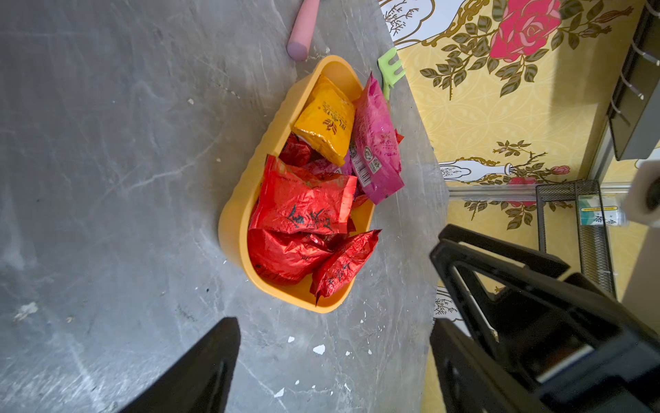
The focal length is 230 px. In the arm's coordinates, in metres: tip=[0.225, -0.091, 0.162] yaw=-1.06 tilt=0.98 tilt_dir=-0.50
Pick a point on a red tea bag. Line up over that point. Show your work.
Red tea bag: at (338, 271)
Spot straight below the gripper: (184, 264)
Error right in the picture: about 0.106 m
Error up in the picture: about -0.016 m
Picture right, in the arm's axes = (cos(yaw), sin(yaw)) = (cos(-1.06), sin(-1.06)) = (0.489, -0.872)
Picture up, in the arm's axes = (-sin(yaw), cos(yaw)) = (0.872, 0.489)
Move = error right * picture right + error up * picture up = 0.106 * (0.489, -0.872) + (-0.016) * (0.872, 0.489) = (0.038, -0.100) m
Target = tip + move = (0.225, -0.091) + (0.038, -0.100) = (0.263, -0.191) m
Length of the move = sqrt(0.038^2 + (-0.100)^2) = 0.107 m
Lined up to begin with (within 0.02 m)? 0.107 >= 0.02, so no
